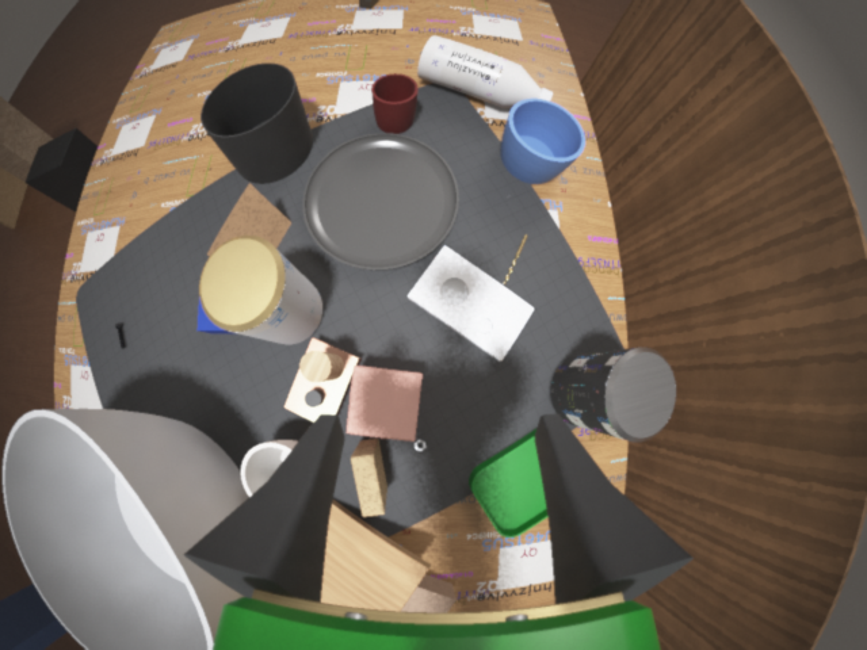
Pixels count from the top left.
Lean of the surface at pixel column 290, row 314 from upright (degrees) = 0 degrees
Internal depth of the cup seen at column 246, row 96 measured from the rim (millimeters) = 91 mm
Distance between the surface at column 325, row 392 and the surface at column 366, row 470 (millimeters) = 81 mm
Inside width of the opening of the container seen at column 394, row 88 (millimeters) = 43 mm
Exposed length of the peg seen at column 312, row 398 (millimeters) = 15 mm
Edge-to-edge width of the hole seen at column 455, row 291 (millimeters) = 27 mm
